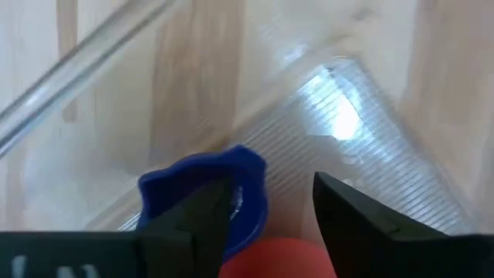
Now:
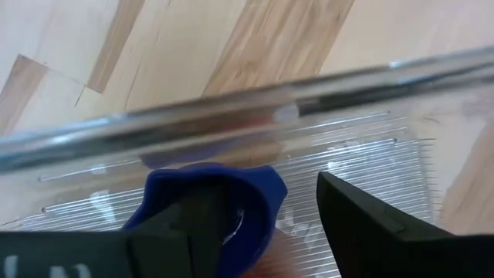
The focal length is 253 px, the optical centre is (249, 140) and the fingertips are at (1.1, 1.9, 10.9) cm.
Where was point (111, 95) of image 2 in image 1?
[82, 122]
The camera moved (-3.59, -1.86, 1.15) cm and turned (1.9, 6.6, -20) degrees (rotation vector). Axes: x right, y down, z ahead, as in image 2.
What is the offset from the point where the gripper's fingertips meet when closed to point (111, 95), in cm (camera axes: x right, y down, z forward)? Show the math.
Same point in image 1: (82, 122)
Lens distortion: small
With the camera's turn undone = (82, 122) rotated by (-1.9, -6.6, 20) degrees = (55, 63)
Disparity in x = 55 - 111 = -56 px
Pixels from centre = 55 - 249 = -194 px
Depth = (focal length * move right - pixels from centre * move ahead) / disparity = (253 * (-3.59) - (-194) * 1.15) / (-56) = (-908.27 - (-223.1)) / (-56) = -685.17 / (-56) = 12.2 cm
Right of the camera = (x - centre x) * depth / focal length = (111 - 249) * 12.2 / 253 = -6.7 cm
Down from the camera = (y - centre y) * depth / focal length = (95 - 140) * 12.2 / 253 = -2.2 cm
Offset = (right, down, depth) - fingertips = (-6.7, -2.2, 12.2) - (1.1, 1.9, 10.9) = (-7.8, -4.1, 1.3) cm
Between the fingers? no
